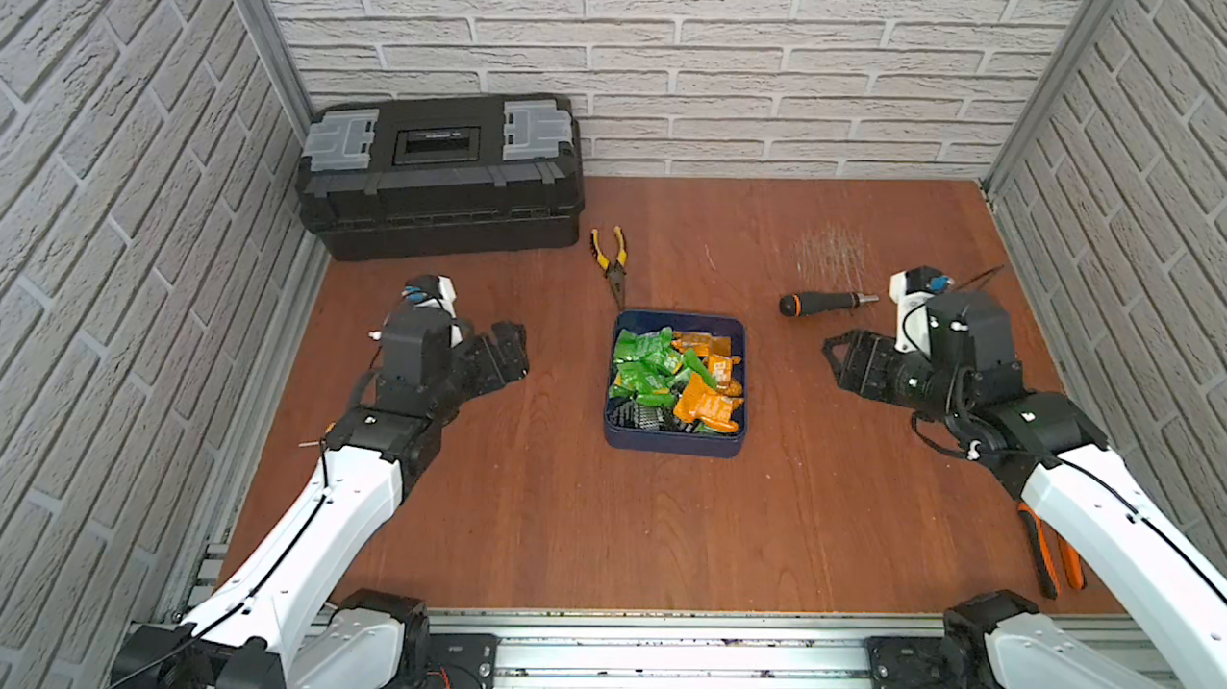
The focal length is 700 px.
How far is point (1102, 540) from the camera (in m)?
0.493
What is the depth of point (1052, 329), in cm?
110.8
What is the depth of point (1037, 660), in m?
0.594
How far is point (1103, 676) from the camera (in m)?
0.547
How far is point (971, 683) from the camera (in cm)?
67.4
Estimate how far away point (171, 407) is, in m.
0.844
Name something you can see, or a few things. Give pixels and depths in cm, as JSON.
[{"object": "black toolbox grey latches", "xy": [451, 176], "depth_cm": 99.6}, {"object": "yellow handled needle-nose pliers", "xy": [615, 272], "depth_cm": 109.2}]
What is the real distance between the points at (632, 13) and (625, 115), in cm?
19.0
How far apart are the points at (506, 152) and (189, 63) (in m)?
0.407
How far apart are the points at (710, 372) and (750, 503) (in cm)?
17.7
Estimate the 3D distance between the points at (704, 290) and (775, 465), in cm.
29.0
